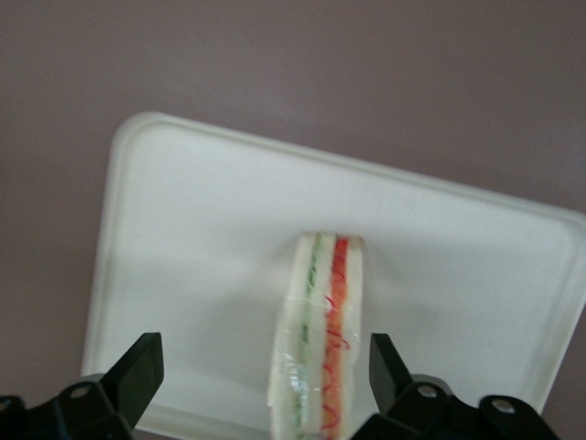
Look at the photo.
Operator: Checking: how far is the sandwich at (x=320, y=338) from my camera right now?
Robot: 22.6 cm.
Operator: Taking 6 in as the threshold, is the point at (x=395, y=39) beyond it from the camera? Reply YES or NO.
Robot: YES
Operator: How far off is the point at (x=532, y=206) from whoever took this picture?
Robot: 26.9 cm.
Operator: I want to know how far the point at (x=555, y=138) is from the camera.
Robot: Estimated at 26.1 cm.
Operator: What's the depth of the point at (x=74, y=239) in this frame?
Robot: It's 29.4 cm away.
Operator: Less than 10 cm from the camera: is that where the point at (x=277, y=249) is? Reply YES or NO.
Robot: NO
